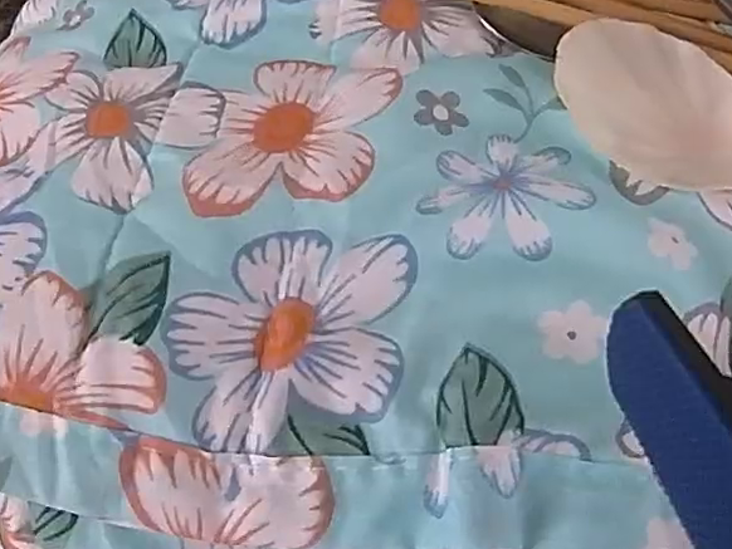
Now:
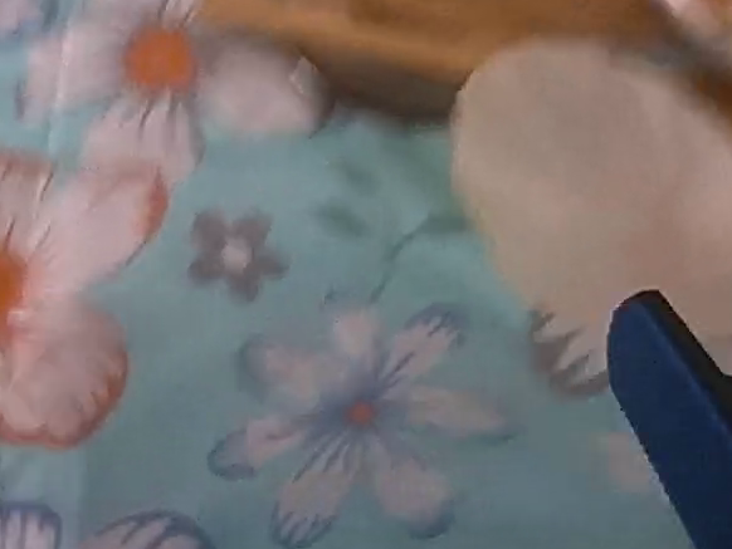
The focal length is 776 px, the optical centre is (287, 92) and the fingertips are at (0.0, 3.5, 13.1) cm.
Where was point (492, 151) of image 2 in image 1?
[581, 73]
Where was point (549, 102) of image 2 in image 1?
[617, 50]
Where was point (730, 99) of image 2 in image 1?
out of view
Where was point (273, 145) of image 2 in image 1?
[466, 59]
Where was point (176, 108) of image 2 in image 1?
[409, 38]
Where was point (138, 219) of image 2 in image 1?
[385, 92]
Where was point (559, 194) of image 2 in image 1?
[625, 101]
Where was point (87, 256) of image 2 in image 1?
[353, 110]
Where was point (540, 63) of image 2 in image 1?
[611, 28]
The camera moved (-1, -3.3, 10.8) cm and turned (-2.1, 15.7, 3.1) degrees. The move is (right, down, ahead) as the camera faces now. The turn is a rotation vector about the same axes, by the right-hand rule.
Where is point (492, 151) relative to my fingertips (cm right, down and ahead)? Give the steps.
Match in image 1: (581, 73)
Lens distortion: too large to triangulate
Depth by eye ≈ 15.0 cm
Right of the camera = (x - centre x) · depth / focal length = (492 - 287) · 15.0 / 776 = 4.0 cm
Down from the camera = (y - centre y) · depth / focal length = (151 - 92) · 15.0 / 776 = 1.1 cm
Offset = (right, down, depth) - fingertips = (4.0, 1.1, 15.0) - (0.0, 3.5, 13.1) = (4.0, -2.4, 1.9) cm
If I closed now, would that point be between the fingertips? no
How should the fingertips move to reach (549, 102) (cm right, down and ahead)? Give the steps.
Match in image 1: (617, 50)
Lens distortion: too large to triangulate
Depth by eye ≈ 15.8 cm
Right of the camera ≈ 5.6 cm
Down from the camera ≈ 0.2 cm
Offset = (right, down, depth) - fingertips = (5.6, 0.2, 15.8) - (0.0, 3.5, 13.1) = (5.6, -3.3, 2.7) cm
If I closed now, would that point be between the fingertips? no
